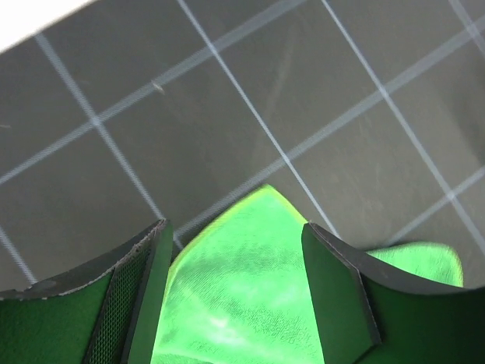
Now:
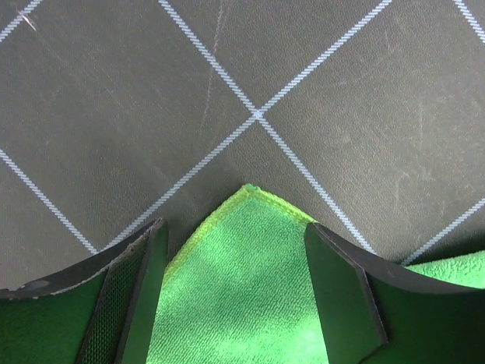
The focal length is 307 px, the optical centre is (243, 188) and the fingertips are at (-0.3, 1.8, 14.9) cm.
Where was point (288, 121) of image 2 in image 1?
[304, 166]
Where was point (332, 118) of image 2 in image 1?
[329, 168]
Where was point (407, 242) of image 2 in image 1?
[365, 241]
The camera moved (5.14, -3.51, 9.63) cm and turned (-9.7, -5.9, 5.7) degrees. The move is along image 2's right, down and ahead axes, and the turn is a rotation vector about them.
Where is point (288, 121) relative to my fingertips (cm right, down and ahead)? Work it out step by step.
Match in image 1: (304, 166)
Lens distortion: small
Without the rotation = (304, 166) rotated by (9.7, 5.9, -5.7) degrees = (335, 103)
Shift in x = 335 - 288 = 47 px
Pixels from centre = 335 - 243 = 92 px
Depth = (focal length * move right - pixels from centre * move ahead) / shift = (307 * 5.14 - 92 * 9.63) / 47 = (1577.98 - 885.96) / 47 = 692.02 / 47 = 14.7 cm
Right of the camera = (x - centre x) * depth / focal length = (288 - 243) * 14.7 / 307 = 2.2 cm
Down from the camera = (y - centre y) * depth / focal length = (121 - 188) * 14.7 / 307 = -3.2 cm
Offset = (right, down, depth) - fingertips = (2.2, -3.2, 14.7) - (-0.3, 1.8, 14.9) = (2.5, -5.0, -0.2) cm
Is that point where the fingertips would close? no
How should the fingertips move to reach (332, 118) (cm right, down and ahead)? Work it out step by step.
Match in image 1: (329, 168)
Lens distortion: small
Without the rotation = (329, 168) rotated by (9.7, 5.9, -5.7) degrees = (362, 102)
Shift in x = 362 - 332 = 30 px
Pixels from centre = 362 - 243 = 119 px
Depth = (focal length * move right - pixels from centre * move ahead) / shift = (307 * 5.14 - 119 * 9.63) / 30 = (1577.98 - 1145.97) / 30 = 432.01 / 30 = 14.4 cm
Right of the camera = (x - centre x) * depth / focal length = (332 - 243) * 14.4 / 307 = 4.2 cm
Down from the camera = (y - centre y) * depth / focal length = (118 - 188) * 14.4 / 307 = -3.3 cm
Offset = (right, down, depth) - fingertips = (4.2, -3.3, 14.4) - (-0.3, 1.8, 14.9) = (4.5, -5.1, -0.5) cm
Is that point where the fingertips would close? no
